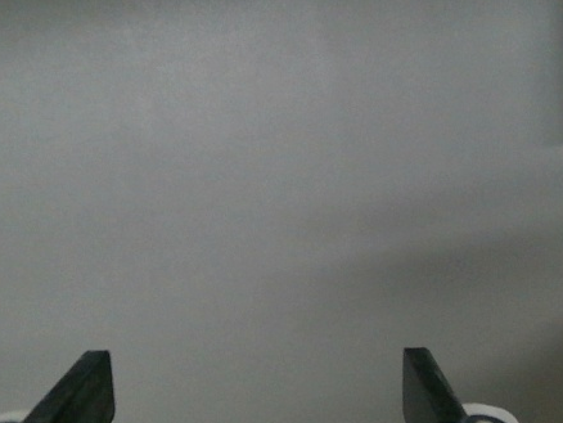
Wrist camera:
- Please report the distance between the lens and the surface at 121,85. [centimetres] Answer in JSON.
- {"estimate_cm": 54.8}
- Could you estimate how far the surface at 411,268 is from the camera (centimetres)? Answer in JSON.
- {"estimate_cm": 57.6}
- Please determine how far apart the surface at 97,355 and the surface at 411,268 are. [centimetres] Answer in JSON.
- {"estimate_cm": 48.3}
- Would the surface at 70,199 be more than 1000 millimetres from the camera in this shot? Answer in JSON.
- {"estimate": false}
